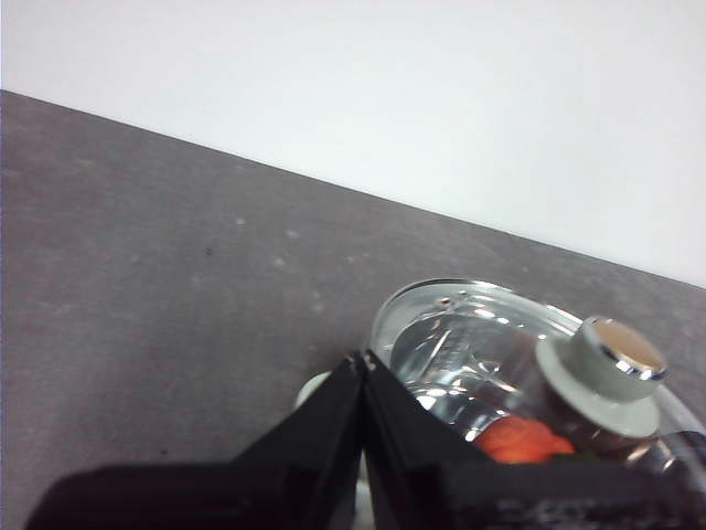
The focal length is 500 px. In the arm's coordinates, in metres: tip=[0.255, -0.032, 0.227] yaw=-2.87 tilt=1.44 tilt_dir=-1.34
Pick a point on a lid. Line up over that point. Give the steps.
Lid: at (463, 343)
Spot straight below the gripper: below the picture
Gap right in the picture ≈ 0.118 m
Gap up in the picture ≈ 0.191 m
Picture right, in the arm's axes = (cos(yaw), sin(yaw)) = (cos(-2.87), sin(-2.87)) = (-0.963, -0.268)
Picture up, in the arm's axes = (-sin(yaw), cos(yaw)) = (0.268, -0.963)
Move = gap right × picture right + gap up × picture up = 0.118 × (-0.963, -0.268) + 0.191 × (0.268, -0.963) = (-0.062, -0.216) m
New position = tip + move = (0.255, -0.032) + (-0.062, -0.216) = (0.193, -0.248) m
Length of the move = √((-0.062)² + (-0.216)²) = 0.225 m
Lined up before moving (within 0.02 m)? 0.225 ≥ 0.02, so no
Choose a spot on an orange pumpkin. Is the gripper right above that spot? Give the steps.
Orange pumpkin: at (521, 441)
Spot straight below the gripper: below the picture
Gap right in the picture ≈ 0.138 m
Gap up in the picture ≈ 0.107 m
Picture right, in the arm's axes = (cos(yaw), sin(yaw)) = (cos(-2.87), sin(-2.87)) = (-0.963, -0.268)
Picture up, in the arm's axes = (-sin(yaw), cos(yaw)) = (0.268, -0.963)
Move = gap right × picture right + gap up × picture up = 0.138 × (-0.963, -0.268) + 0.107 × (0.268, -0.963) = (-0.104, -0.140) m
New position = tip + move = (0.255, -0.032) + (-0.104, -0.140) = (0.151, -0.172) m
Length of the move = √((-0.104)² + (-0.140)²) = 0.174 m
Lined up (within 0.02 m)? 0.174 ≥ 0.02, so no
